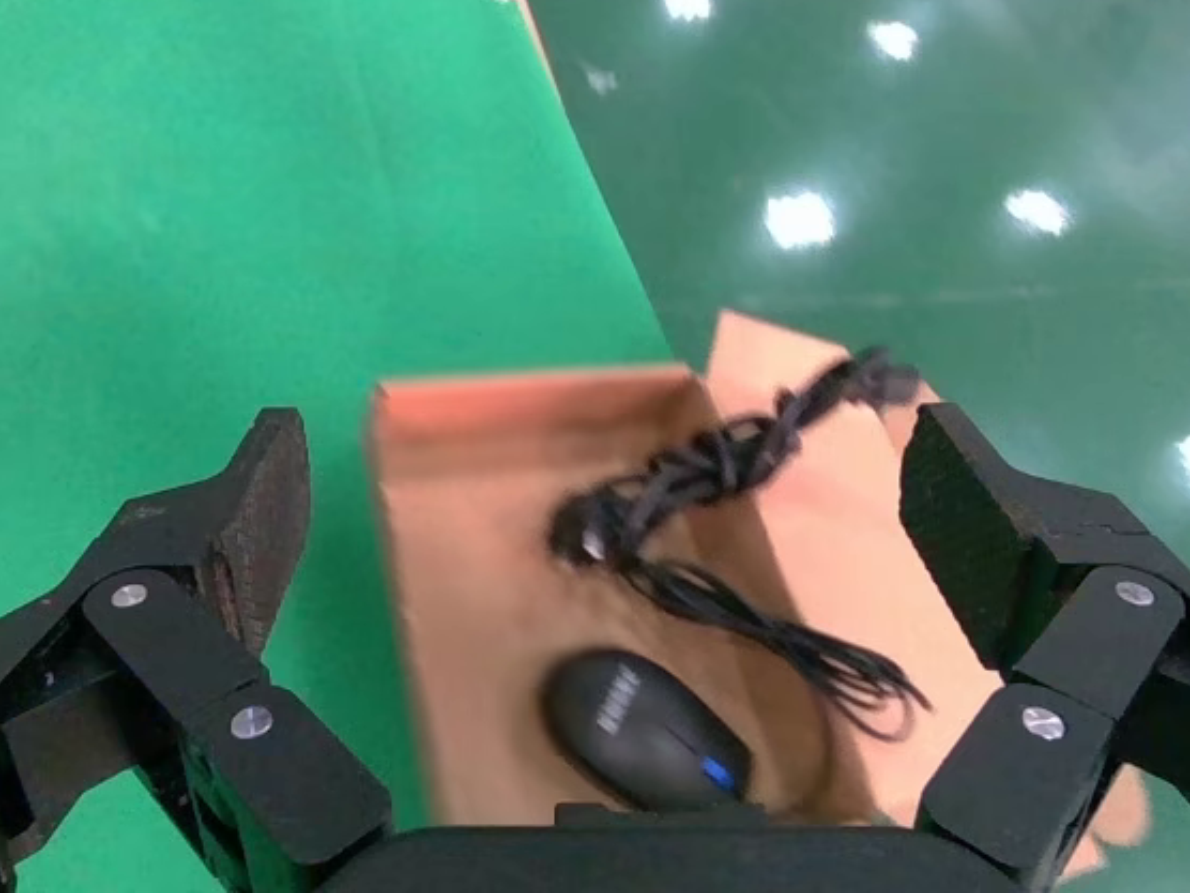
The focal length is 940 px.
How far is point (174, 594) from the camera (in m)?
0.10
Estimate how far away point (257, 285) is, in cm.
51.1
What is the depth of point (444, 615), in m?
0.44
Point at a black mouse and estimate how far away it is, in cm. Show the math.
Position in the image: (636, 731)
Opposite edges: (602, 784), (687, 688)
Size in pixels = sqrt((687 - 602)**2 + (784 - 688)**2) = 128 px
True size ~ 5.8 cm
Distance from the camera = focal length * true size / size in pixels = 940 * 5.8 / 128 = 42.6 cm
